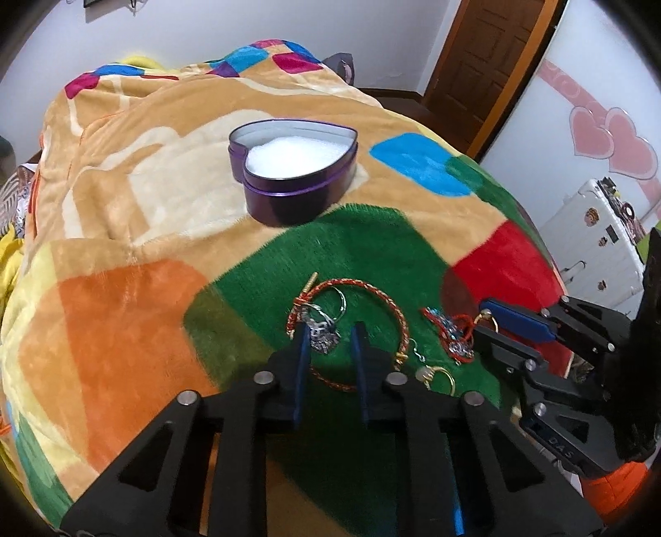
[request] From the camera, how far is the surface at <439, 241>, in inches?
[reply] 6.4
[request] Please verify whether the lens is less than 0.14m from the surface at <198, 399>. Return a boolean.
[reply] True
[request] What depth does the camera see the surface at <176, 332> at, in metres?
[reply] 0.102
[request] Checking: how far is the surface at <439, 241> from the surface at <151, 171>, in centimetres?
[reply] 24.2
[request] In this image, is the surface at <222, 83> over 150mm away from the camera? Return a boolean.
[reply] True
